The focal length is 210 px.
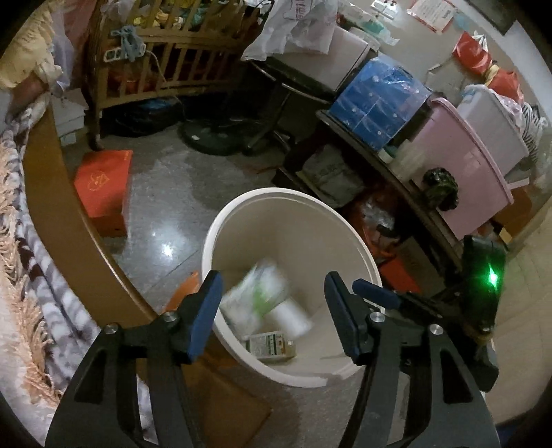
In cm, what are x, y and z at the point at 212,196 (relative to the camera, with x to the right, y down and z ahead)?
(-24.6, -11.8, 83.8)

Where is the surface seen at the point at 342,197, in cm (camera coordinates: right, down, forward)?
(30.4, -12.3, 90.0)

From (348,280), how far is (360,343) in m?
0.292

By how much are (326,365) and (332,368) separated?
0.019 m

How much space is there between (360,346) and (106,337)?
0.099 m

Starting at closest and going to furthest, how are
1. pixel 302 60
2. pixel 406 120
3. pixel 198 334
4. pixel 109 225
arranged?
pixel 198 334
pixel 109 225
pixel 406 120
pixel 302 60

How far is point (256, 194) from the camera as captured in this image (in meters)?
0.270

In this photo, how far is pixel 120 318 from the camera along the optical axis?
0.125 meters

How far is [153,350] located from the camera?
0.056m

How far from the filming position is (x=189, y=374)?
12.6 centimetres

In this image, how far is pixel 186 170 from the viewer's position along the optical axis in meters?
0.854

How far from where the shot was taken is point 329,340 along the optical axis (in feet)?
0.952

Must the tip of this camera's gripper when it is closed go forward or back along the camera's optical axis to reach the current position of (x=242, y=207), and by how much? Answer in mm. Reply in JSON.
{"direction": "forward", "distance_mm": 127}

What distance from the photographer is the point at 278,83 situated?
792 millimetres

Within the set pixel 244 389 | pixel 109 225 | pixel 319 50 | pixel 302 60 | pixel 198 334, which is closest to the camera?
pixel 198 334

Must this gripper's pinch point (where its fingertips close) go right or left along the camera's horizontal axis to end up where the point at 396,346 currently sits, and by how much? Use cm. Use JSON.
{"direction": "right", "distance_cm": 4.4}

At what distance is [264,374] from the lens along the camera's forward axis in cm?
15.0

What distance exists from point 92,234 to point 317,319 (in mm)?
379

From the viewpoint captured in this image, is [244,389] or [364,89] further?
[364,89]

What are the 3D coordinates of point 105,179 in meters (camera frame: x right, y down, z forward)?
(-0.541, -0.148, 0.519)

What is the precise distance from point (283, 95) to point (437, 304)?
117.6cm

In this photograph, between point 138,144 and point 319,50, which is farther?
point 138,144

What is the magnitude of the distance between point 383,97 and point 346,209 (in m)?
0.543

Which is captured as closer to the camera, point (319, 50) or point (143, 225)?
point (143, 225)

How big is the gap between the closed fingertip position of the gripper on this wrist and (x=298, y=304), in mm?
344

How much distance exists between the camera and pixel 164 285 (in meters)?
0.558

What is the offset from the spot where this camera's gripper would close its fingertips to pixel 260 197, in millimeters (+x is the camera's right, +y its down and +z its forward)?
(-16, -71, 146)
